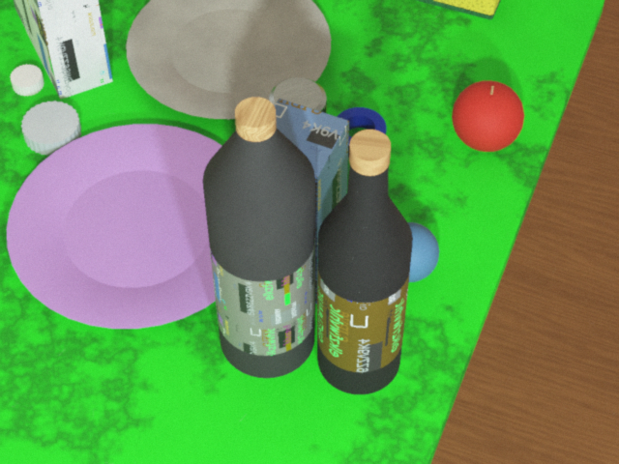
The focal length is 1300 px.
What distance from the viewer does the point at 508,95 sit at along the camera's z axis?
4.256ft

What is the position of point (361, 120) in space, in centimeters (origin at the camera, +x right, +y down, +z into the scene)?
(5.4, -11.6, 134.8)

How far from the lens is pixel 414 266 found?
3.942ft

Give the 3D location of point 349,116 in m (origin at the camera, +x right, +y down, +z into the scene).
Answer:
(0.041, -0.119, 1.341)

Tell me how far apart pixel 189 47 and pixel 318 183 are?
400mm

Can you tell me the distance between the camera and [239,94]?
4.520 ft

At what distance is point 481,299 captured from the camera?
1.23 m

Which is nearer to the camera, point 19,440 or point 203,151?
point 19,440

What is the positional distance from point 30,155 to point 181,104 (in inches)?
6.43

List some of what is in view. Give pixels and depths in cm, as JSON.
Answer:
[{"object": "bottle", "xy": [262, 245], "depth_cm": 101.4}]

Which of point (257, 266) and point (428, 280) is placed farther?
point (428, 280)

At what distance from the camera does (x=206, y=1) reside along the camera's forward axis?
1.46 meters

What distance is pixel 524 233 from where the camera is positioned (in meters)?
2.29

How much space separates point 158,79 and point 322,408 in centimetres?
42.5

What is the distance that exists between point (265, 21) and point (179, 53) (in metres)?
0.10

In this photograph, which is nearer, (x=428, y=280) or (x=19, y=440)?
(x=19, y=440)

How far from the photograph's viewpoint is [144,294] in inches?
48.20

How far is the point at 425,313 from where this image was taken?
122.0cm
